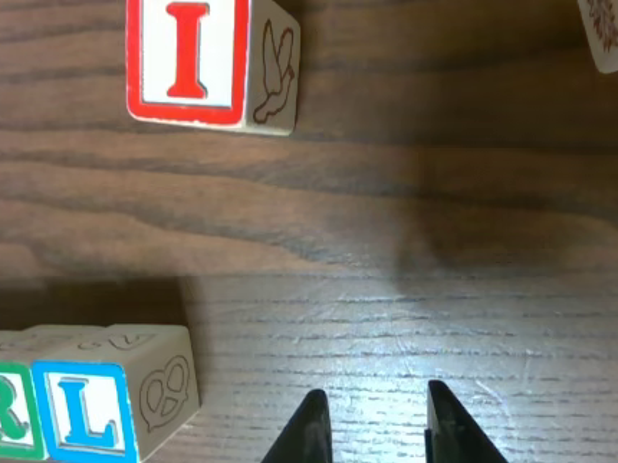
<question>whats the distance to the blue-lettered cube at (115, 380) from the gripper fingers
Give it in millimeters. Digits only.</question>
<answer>70</answer>
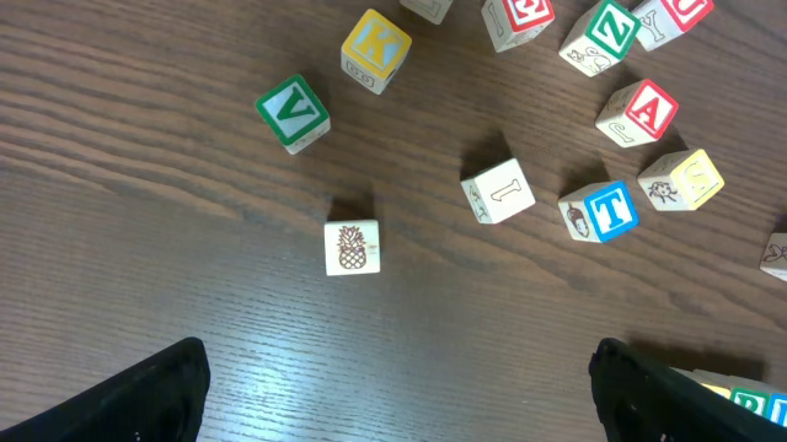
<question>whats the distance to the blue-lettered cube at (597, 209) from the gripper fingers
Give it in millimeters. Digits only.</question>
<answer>199</answer>
